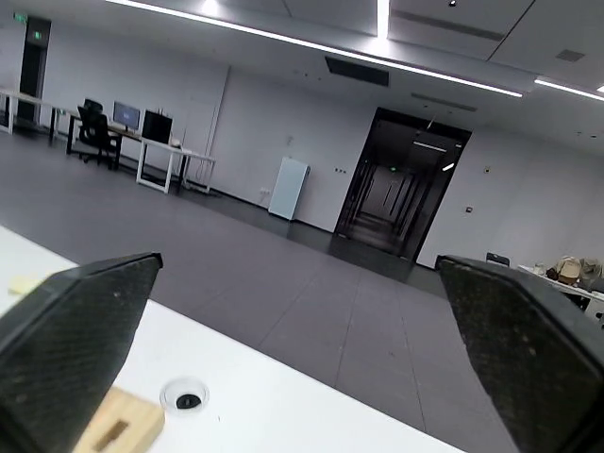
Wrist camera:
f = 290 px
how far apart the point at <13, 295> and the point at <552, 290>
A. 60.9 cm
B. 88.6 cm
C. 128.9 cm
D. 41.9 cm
A. 60.9 cm
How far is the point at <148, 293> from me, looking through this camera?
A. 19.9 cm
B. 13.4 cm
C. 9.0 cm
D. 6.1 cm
C. 9.0 cm
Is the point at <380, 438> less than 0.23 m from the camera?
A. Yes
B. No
B. No
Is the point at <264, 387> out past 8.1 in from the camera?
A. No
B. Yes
B. Yes
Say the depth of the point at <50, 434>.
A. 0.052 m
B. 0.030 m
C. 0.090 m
A. 0.052 m
